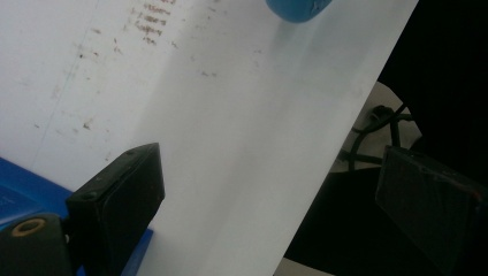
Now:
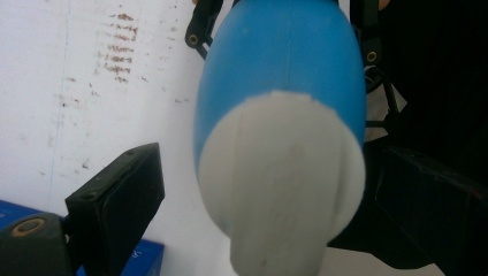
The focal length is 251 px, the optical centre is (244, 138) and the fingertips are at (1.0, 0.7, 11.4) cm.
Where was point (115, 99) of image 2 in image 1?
[138, 60]
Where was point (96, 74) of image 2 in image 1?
[124, 30]
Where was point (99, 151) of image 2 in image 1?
[106, 112]
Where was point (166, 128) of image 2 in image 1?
[185, 101]
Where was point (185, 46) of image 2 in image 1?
[225, 19]
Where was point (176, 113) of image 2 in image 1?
[200, 86]
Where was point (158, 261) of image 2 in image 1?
[145, 246]
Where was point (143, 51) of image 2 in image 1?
[180, 16]
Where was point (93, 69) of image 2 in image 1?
[123, 25]
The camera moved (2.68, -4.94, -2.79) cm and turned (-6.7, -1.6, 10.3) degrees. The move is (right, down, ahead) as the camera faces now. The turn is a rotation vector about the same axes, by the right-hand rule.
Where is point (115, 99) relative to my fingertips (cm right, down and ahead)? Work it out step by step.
Match in image 1: (138, 60)
Lens distortion: small
Corrected for the turn = (138, 60) rotated by (6.7, 1.6, -10.3) degrees = (127, 48)
Parallax in y = 48 - 99 = -51 px
Pixels from centre = 48 - 138 = -90 px
Depth = (focal length × move down - pixels from centre × move ahead) / parallax = (251 × (-4.94) - (-90) × (-2.79)) / (-51) = (-1239.94 - 251.1) / (-51) = -1491.04 / (-51) = 29.2 cm
Right of the camera = (x - centre x) × depth / focal length = (115 - 244) × 29.2 / 251 = -15.0 cm
Down from the camera = (y - centre y) × depth / focal length = (99 - 138) × 29.2 / 251 = -4.5 cm
Offset = (right, down, depth) - fingertips = (-15.0, -4.5, 29.2) - (1.0, 0.7, 11.4) = (-16.0, -5.2, 17.8) cm
If I closed now, would that point be between the fingertips? no
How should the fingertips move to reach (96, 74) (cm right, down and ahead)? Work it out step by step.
Match in image 1: (124, 30)
Lens distortion: small
Corrected for the turn = (124, 30) rotated by (6.7, 1.6, -10.3) degrees = (106, 19)
Parallax in y = 19 - 74 = -55 px
Pixels from centre = 19 - 138 = -119 px
Depth = (focal length × move down - pixels from centre × move ahead) / parallax = (251 × (-4.94) - (-119) × (-2.79)) / (-55) = (-1239.94 - 332.01) / (-55) = -1571.95 / (-55) = 28.6 cm
Right of the camera ≈ -17.1 cm
Down from the camera ≈ -7.4 cm
Offset = (right, down, depth) - fingertips = (-17.1, -7.4, 28.6) - (1.0, 0.7, 11.4) = (-18.1, -8.1, 17.2) cm
If I closed now, would that point be between the fingertips? no
